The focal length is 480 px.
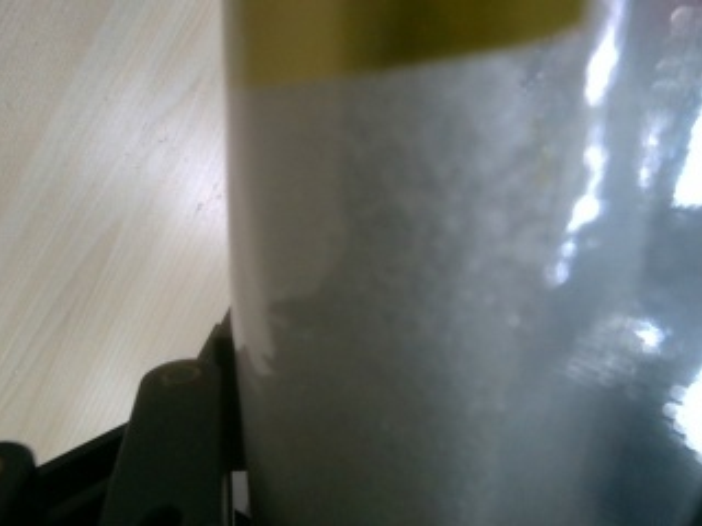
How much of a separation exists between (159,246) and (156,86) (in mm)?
97

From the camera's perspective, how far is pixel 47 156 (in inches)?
7.08

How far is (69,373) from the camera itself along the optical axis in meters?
0.25

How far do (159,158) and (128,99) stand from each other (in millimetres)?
41

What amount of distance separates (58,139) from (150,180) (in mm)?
65

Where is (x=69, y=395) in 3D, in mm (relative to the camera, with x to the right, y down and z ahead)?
(-157, 74, 259)

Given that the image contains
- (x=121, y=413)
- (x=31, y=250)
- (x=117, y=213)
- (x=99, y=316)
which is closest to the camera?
(x=31, y=250)

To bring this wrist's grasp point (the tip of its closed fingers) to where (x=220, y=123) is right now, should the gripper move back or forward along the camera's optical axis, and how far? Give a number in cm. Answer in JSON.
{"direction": "forward", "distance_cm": 17.3}

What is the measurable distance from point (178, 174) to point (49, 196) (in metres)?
0.09

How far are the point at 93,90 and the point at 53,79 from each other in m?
0.02

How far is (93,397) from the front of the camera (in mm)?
282

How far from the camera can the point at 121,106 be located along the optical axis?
0.675 feet

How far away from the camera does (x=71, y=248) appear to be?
0.21 m

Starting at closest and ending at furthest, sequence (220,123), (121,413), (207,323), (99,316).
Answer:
1. (99,316)
2. (220,123)
3. (121,413)
4. (207,323)

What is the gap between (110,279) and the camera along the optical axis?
0.819 ft

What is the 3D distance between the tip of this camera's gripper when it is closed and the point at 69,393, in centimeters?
22.8

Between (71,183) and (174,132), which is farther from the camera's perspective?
(174,132)

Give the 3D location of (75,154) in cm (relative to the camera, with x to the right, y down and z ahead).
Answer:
(-11.4, -4.5, 19.3)

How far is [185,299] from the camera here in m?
0.34

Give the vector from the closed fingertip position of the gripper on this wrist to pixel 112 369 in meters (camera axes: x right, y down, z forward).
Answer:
(-0.153, 0.057, 0.177)

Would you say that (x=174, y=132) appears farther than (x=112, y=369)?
No

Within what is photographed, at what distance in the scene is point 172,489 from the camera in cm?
5.1

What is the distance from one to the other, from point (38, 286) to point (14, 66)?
94 mm

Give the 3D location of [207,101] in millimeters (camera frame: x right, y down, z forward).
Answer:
(-80, -90, 263)

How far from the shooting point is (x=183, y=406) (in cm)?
6.6

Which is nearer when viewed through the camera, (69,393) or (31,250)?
(31,250)

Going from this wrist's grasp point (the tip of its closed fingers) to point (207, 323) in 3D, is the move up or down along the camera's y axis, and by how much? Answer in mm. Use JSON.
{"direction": "down", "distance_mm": 42}
